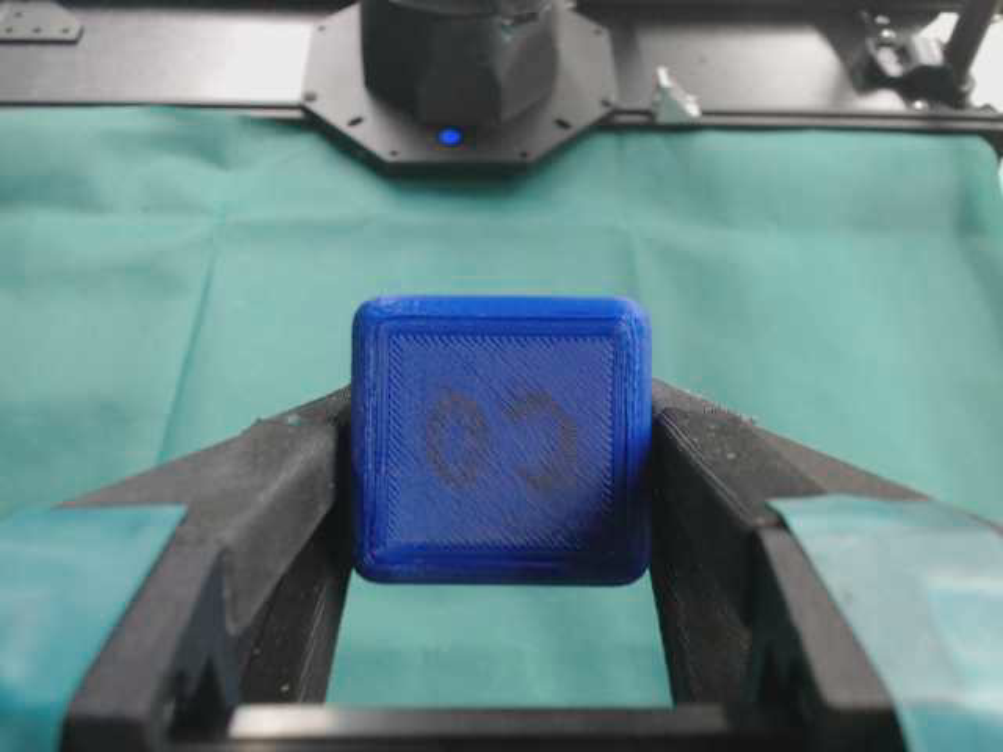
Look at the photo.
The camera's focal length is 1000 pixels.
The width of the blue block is 4.2cm.
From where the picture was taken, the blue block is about 14.0cm away.
